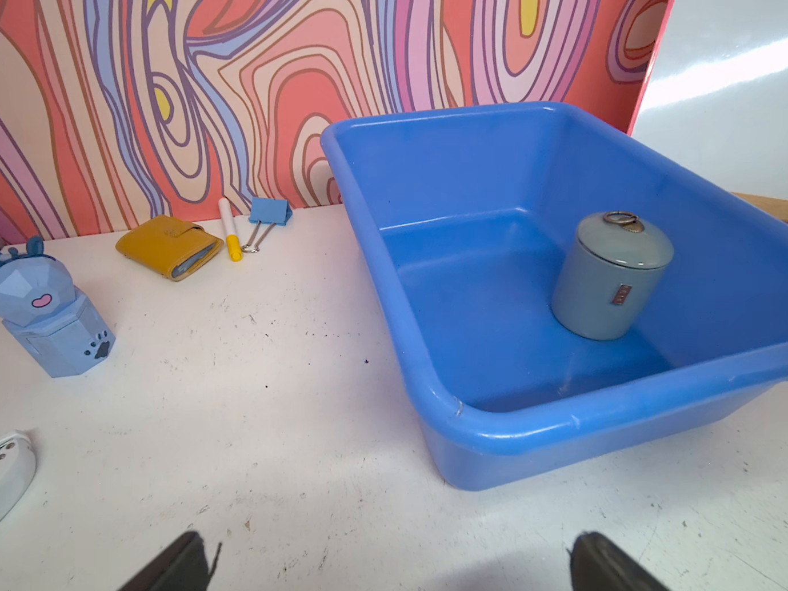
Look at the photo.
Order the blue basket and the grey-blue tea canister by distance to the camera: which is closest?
The grey-blue tea canister
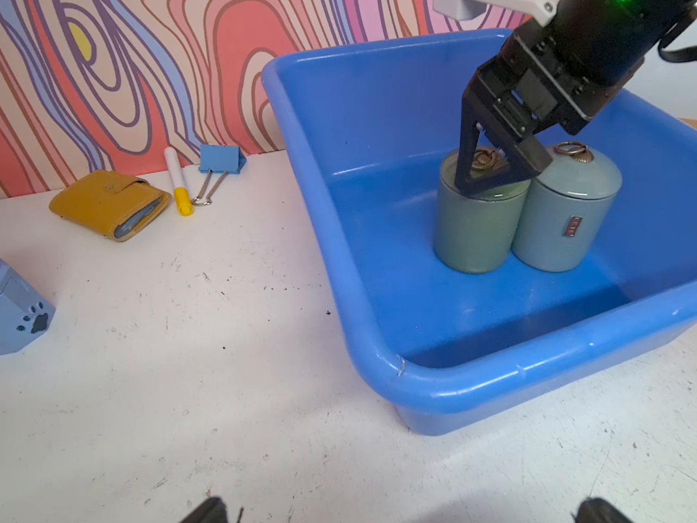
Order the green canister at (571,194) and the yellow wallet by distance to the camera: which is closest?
The green canister
